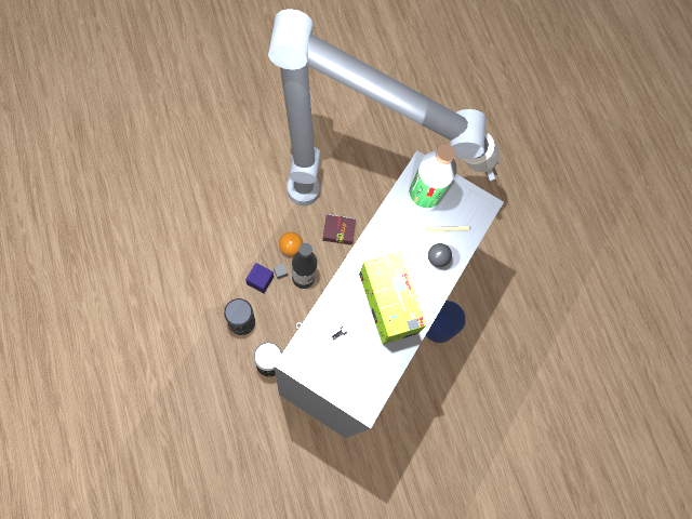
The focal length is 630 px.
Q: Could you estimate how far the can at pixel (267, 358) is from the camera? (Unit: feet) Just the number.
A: 4.7
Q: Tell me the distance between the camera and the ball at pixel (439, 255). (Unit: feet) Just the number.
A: 3.6
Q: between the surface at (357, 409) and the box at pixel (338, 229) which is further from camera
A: box at pixel (338, 229)
